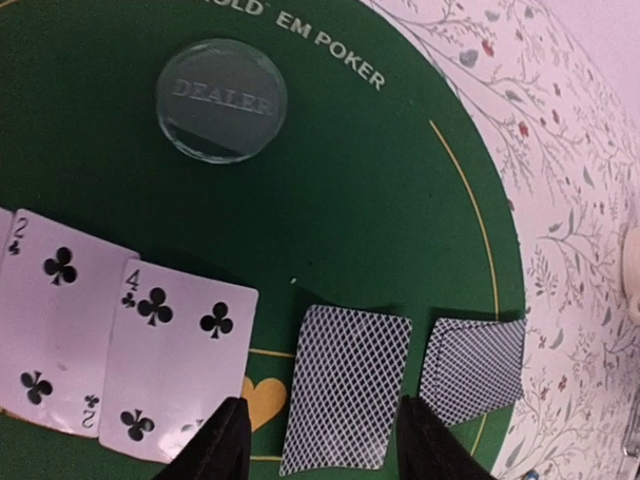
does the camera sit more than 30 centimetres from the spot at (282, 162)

no

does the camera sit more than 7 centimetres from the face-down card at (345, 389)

yes

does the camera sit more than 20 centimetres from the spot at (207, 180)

no

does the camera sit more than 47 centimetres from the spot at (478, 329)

no

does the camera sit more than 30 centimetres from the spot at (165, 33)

no

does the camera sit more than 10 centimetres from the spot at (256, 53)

yes

